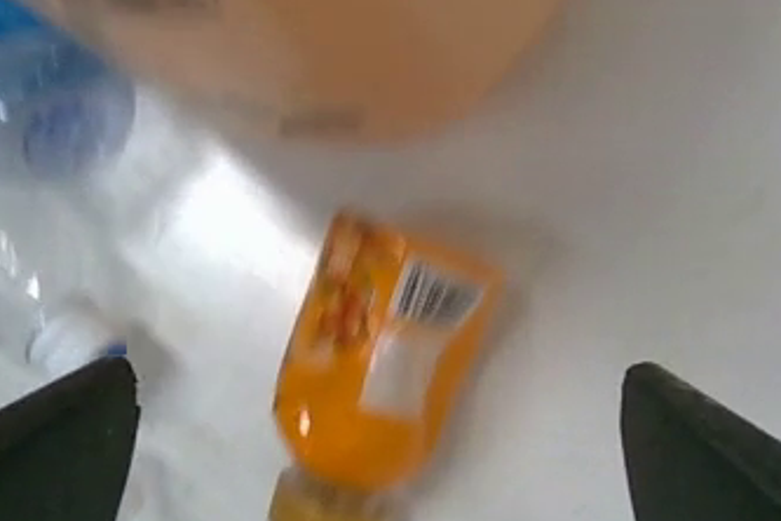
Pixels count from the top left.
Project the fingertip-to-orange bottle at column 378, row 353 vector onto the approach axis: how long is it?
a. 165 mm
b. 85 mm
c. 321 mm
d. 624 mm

b. 85 mm

